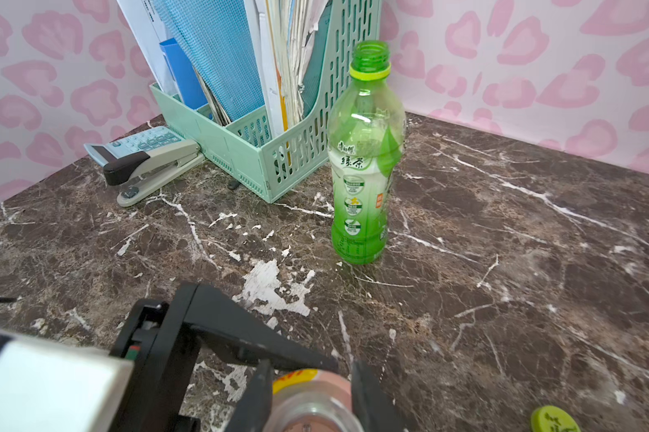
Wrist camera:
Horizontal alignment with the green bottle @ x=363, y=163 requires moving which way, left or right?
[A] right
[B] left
A
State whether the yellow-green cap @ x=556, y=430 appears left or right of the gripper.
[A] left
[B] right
B
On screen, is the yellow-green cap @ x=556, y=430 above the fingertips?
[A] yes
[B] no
B
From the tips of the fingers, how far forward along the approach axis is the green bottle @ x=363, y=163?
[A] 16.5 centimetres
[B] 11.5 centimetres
A
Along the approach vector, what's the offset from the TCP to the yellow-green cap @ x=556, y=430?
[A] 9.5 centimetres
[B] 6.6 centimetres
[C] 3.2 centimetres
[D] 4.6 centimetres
B
